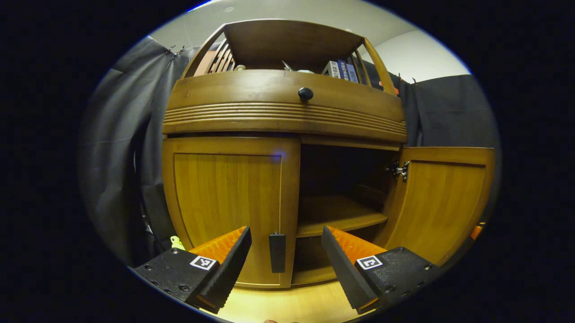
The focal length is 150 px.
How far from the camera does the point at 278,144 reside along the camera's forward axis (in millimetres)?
234

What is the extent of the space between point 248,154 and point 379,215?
379 mm

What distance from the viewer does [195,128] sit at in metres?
0.205

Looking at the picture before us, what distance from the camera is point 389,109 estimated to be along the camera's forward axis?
0.851ft

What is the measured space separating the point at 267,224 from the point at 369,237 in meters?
0.354

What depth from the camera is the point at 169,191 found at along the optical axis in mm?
208

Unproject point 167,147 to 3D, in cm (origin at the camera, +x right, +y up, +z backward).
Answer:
(-22.2, 3.4, -19.9)

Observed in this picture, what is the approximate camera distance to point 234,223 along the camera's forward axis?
0.782 ft

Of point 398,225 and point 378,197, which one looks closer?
point 398,225

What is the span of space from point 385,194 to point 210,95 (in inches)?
19.28

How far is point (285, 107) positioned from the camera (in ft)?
0.744

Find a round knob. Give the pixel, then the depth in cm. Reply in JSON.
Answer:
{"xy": [305, 93], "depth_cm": 21.0}

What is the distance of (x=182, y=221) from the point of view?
21.9cm

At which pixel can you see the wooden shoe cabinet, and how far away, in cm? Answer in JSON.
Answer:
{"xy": [287, 112], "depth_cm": 22.8}

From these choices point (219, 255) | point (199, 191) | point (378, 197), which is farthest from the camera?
point (378, 197)

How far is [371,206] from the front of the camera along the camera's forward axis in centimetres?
37.9

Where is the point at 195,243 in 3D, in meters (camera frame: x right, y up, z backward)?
(-0.209, -0.208, -0.229)

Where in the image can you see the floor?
(287, 300)

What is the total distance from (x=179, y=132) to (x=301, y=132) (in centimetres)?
22.1

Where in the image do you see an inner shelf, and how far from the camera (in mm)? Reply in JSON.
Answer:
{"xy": [337, 215], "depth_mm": 357}

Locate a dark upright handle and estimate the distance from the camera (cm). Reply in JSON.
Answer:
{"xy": [276, 252], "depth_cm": 24.6}

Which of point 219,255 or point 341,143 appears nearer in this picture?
point 219,255
